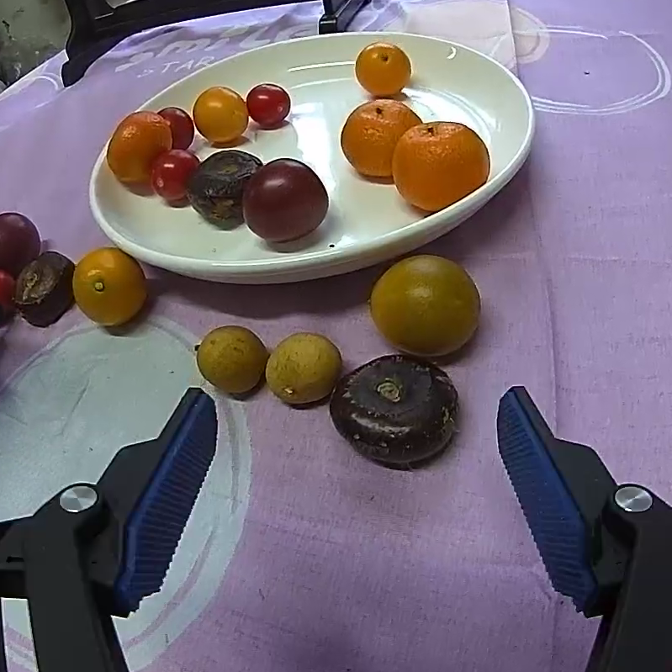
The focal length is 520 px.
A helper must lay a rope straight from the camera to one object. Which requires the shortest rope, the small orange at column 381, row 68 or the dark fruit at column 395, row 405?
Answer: The dark fruit.
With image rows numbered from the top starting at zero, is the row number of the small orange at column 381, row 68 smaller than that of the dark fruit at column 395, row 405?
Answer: Yes.
